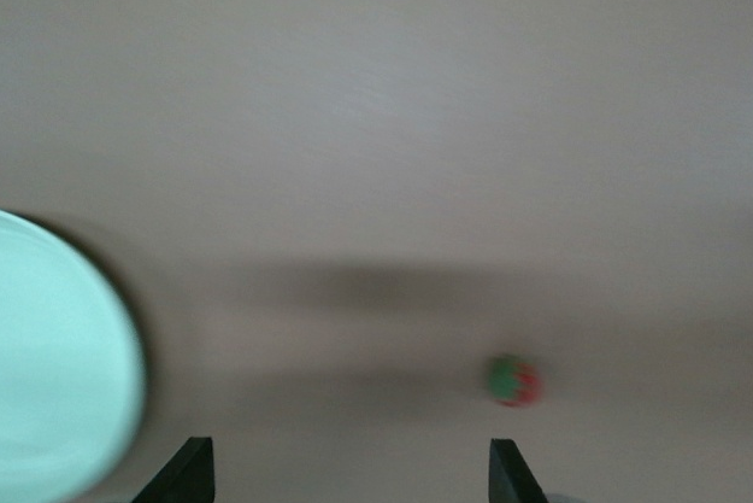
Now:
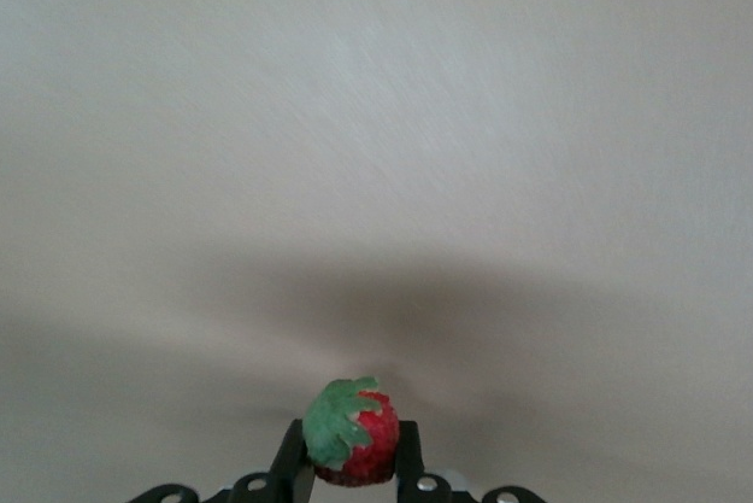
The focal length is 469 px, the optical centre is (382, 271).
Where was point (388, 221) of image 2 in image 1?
[454, 206]
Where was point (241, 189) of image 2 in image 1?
[359, 203]
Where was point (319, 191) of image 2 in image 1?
[409, 195]
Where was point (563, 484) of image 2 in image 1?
[588, 352]
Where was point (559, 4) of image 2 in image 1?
[537, 58]
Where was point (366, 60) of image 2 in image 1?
[426, 110]
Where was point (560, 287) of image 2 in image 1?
[566, 228]
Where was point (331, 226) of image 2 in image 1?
[419, 216]
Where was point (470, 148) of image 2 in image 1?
[497, 153]
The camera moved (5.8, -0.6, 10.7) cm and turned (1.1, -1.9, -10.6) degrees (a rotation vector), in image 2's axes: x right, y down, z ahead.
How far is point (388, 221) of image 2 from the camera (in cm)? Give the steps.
Match in image 1: (454, 206)
Lens distortion: small
Without the rotation = (454, 206) rotated by (-1.1, 1.9, 10.6) degrees = (480, 231)
Shift in x = 480 - 388 = 92 px
Pixels from centre = 480 - 382 = 98 px
Depth = (focal length * move right - pixels from centre * move ahead) / shift = (469 * 5.8 - 98 * 10.7) / 92 = (2720.2 - 1048.6) / 92 = 1671.6 / 92 = 18.2 cm
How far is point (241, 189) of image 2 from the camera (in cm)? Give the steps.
Match in image 1: (359, 203)
Lens distortion: small
Without the rotation = (359, 203) rotated by (-1.1, 1.9, 10.6) degrees = (387, 211)
Shift in x = 387 - 241 = 146 px
Pixels from centre = 387 - 382 = 5 px
Depth = (focal length * move right - pixels from centre * move ahead) / shift = (469 * 5.8 - 5 * 10.7) / 146 = (2720.2 - 53.5) / 146 = 2666.7 / 146 = 18.3 cm
